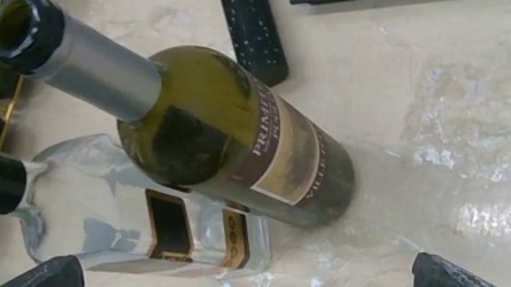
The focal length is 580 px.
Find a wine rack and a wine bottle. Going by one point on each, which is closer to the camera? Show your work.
Wine rack: pixel (2, 110), depth ≈ 60.2 cm
Wine bottle: pixel (215, 137), depth ≈ 27.7 cm
Compare the depths: 27.7 < 60.2
Closer: wine bottle
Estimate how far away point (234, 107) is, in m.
0.280
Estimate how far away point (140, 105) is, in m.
0.250
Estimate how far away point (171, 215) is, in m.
0.331
